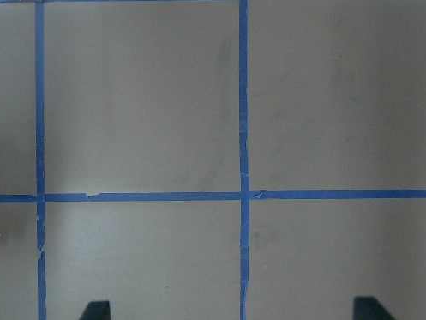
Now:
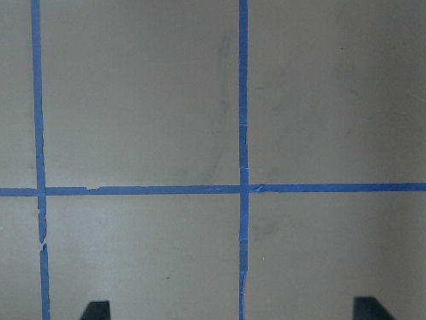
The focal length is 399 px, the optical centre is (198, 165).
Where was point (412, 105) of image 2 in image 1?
[411, 111]
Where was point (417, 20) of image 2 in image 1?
[414, 28]
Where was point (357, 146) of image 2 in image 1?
[357, 152]
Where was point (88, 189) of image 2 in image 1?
[88, 195]
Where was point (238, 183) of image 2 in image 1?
[239, 189]
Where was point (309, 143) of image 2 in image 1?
[310, 150]
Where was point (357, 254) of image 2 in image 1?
[360, 262]
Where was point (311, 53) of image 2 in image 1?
[310, 61]
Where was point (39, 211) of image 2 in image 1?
[38, 218]
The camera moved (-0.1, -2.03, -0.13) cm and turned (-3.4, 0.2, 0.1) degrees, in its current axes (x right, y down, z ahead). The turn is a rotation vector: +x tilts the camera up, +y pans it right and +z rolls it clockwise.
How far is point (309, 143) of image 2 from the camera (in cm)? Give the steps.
Match in image 1: (310, 150)
Lens distortion: small
Without the rotation = (310, 150) rotated by (3.4, -0.2, -0.1) degrees = (309, 126)
Parallax in y = 126 - 143 = -17 px
Pixels from centre = 126 - 165 = -39 px
Depth = (focal length · move down - pixels from centre · move ahead) / parallax = (399 · (-2.03) - (-39) · (-0.13)) / (-17) = (-809.97 - 5.07) / (-17) = -815.04 / (-17) = 47.9 cm
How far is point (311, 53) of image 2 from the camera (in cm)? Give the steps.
Match in image 1: (310, 61)
Lens distortion: small
Without the rotation = (310, 61) rotated by (3.4, -0.2, -0.1) degrees = (310, 35)
Parallax in y = 35 - 53 = -18 px
Pixels from centre = 35 - 165 = -130 px
Depth = (focal length · move down - pixels from centre · move ahead) / parallax = (399 · (-2.03) - (-130) · (-0.13)) / (-18) = (-809.97 - 16.9) / (-18) = -826.87 / (-18) = 45.9 cm
